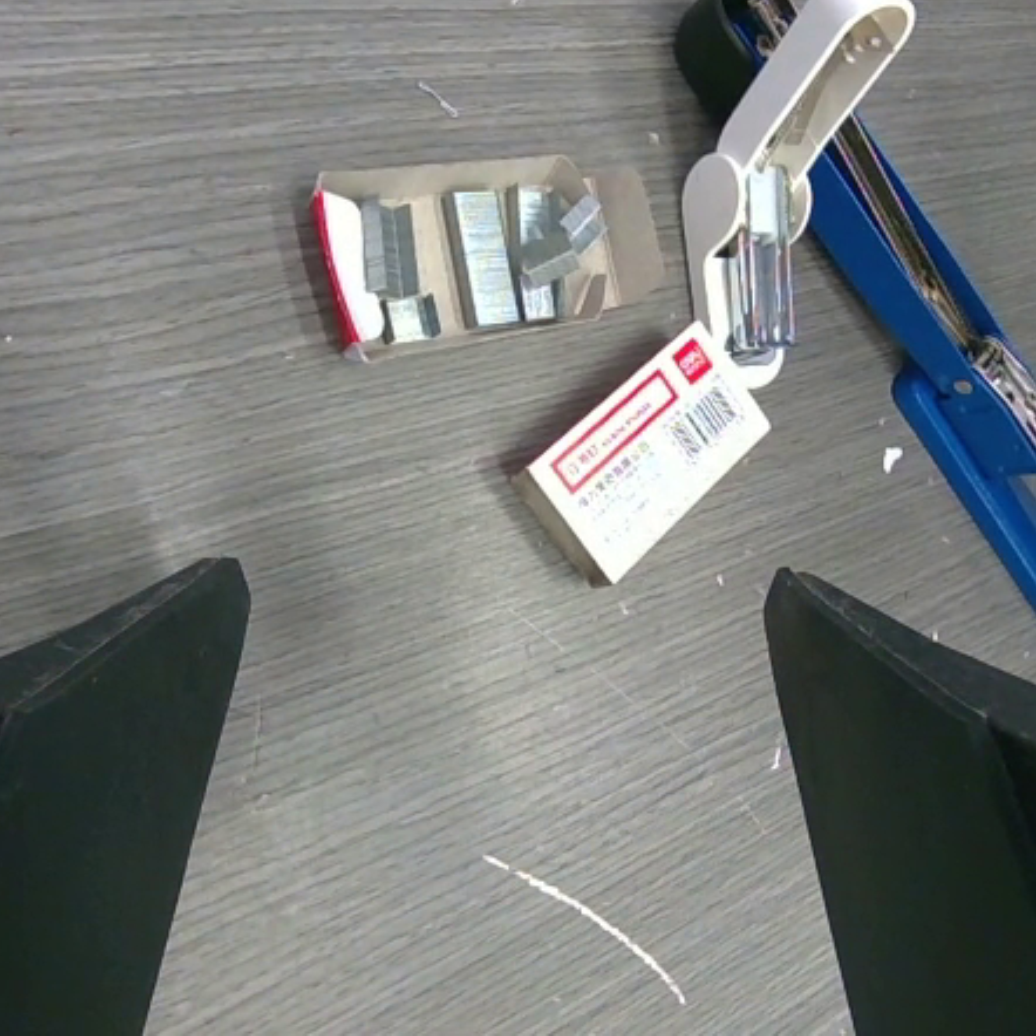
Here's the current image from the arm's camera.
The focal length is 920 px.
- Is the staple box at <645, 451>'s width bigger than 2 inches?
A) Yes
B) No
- B)
